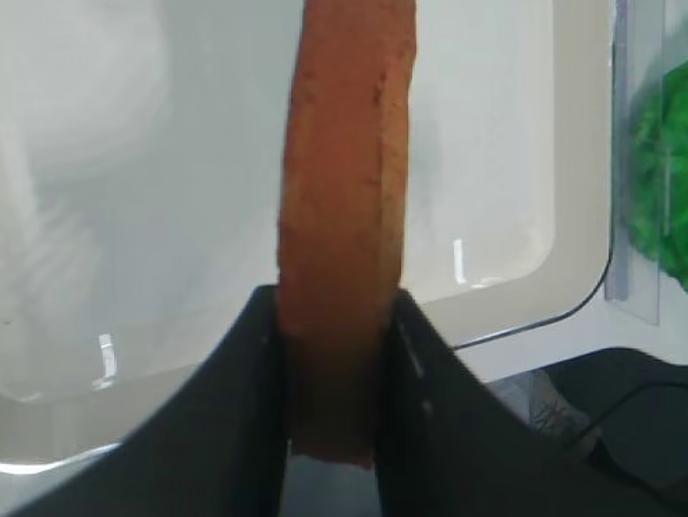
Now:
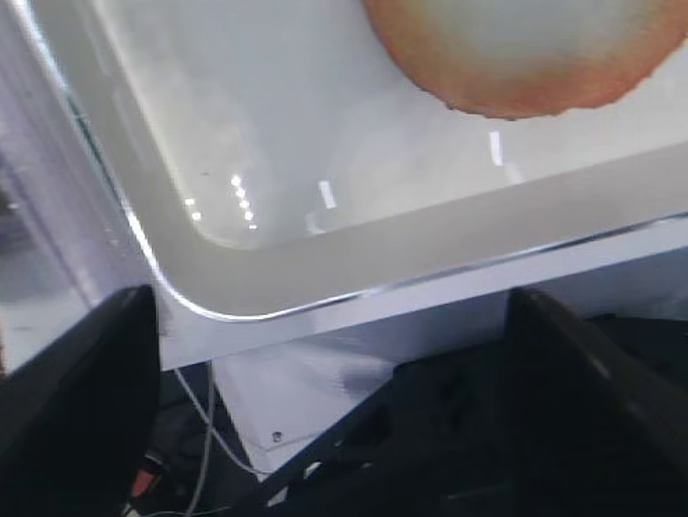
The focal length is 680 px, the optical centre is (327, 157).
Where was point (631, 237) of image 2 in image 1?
hidden
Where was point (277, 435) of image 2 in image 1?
out of view
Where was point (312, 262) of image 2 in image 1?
[100, 412]
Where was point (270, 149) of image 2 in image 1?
[71, 299]
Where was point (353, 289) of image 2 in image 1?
hidden
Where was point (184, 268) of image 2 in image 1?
out of view
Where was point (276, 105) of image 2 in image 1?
[81, 257]
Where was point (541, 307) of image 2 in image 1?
on the gripper
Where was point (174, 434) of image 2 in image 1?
out of view
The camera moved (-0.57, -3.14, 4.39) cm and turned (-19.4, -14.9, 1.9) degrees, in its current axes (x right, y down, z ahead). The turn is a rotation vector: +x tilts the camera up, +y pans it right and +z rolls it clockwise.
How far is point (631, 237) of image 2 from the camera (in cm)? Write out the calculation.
Match in image 1: hidden, so can't triangulate
Depth ≈ 24.6 cm
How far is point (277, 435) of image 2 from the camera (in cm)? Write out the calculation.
Match in image 1: out of view, so can't triangulate
Depth ≈ 62.1 cm
